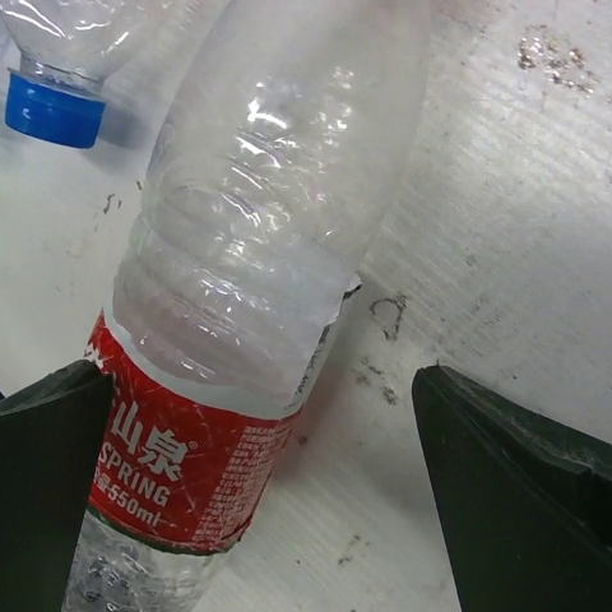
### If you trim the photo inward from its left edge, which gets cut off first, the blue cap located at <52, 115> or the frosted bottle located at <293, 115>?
the blue cap

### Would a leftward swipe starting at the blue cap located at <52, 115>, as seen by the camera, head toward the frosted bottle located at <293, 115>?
no

